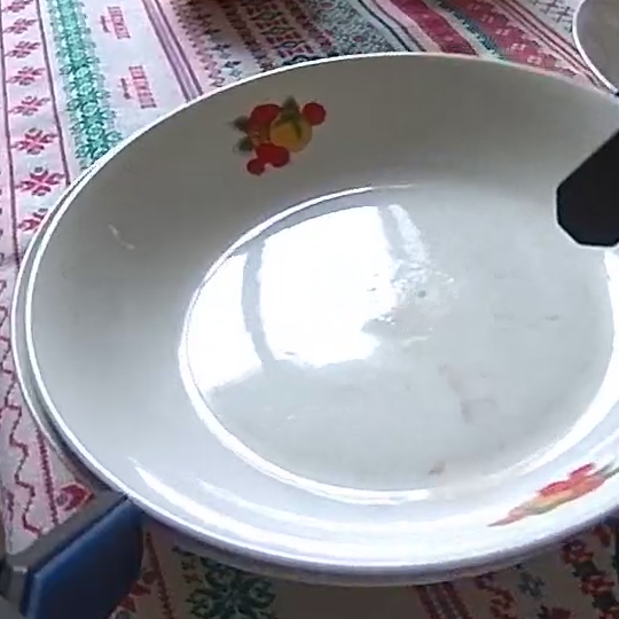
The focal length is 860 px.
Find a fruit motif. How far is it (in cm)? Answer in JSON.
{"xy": [272, 132], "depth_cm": 24.7}
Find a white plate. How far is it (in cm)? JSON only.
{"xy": [329, 334], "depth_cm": 21.1}
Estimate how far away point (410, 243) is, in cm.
23.2
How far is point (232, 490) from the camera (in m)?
0.17
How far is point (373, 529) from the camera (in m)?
0.17
